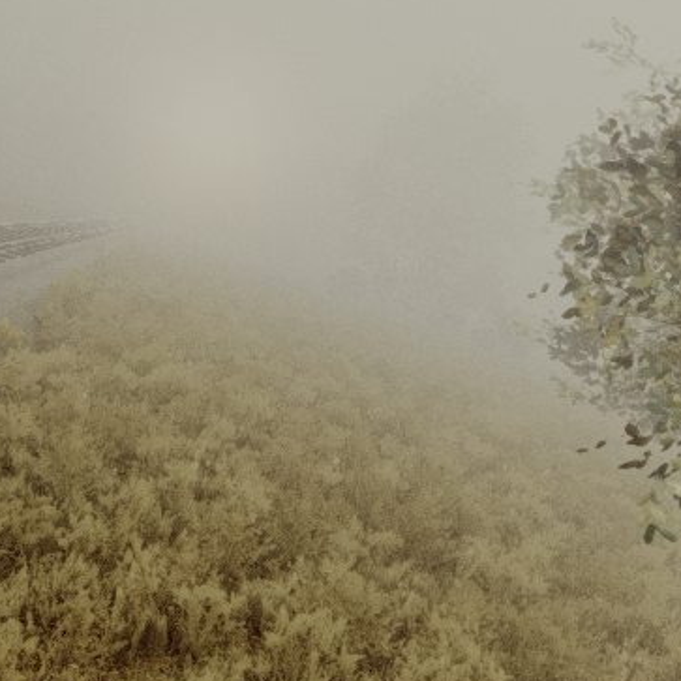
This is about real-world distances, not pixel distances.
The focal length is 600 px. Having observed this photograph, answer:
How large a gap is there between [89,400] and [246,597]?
3631mm

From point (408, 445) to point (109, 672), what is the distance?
7.57 meters

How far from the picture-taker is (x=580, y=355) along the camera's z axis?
42.6ft

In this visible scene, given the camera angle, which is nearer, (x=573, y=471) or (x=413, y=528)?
(x=413, y=528)

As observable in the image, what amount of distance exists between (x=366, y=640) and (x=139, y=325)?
373 inches

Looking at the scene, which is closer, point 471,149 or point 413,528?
point 413,528

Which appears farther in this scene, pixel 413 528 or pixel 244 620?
pixel 413 528

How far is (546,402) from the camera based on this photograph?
877 inches

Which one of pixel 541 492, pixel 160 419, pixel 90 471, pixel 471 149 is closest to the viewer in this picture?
pixel 90 471

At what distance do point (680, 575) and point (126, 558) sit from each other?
788 centimetres

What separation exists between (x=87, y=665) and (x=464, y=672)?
2.51 m

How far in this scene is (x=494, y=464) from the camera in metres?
11.6

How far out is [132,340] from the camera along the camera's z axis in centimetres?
1100

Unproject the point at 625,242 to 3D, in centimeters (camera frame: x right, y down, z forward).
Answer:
(251, -91, 571)

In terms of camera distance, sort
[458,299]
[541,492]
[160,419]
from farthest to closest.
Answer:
[458,299] → [541,492] → [160,419]

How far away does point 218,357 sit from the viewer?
1169cm

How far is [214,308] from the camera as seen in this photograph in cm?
1801

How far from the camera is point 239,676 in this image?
3921mm

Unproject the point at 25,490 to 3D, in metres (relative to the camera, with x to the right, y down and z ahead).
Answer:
(-2.74, 1.29, 5.02)
